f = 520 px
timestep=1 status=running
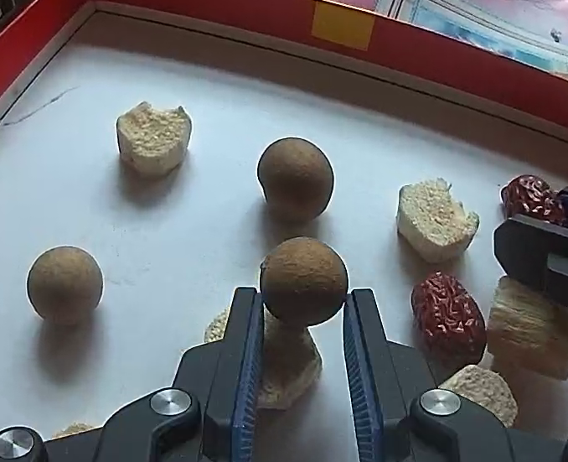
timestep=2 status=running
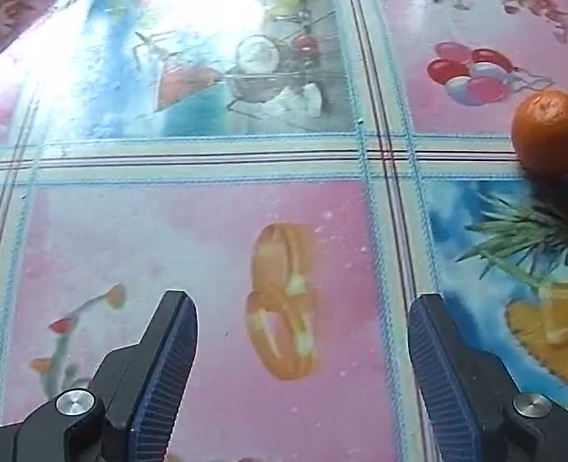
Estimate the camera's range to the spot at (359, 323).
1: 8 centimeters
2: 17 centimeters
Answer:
2
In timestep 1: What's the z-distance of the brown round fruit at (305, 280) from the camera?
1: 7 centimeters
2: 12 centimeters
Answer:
2
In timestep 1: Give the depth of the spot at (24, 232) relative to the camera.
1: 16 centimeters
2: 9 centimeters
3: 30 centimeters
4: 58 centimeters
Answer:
1
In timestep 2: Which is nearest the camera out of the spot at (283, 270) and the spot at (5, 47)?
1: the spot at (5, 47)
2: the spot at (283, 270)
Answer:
2
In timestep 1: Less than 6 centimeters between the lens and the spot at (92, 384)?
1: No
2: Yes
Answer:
1
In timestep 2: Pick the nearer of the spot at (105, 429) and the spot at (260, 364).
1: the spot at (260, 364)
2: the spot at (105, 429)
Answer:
2
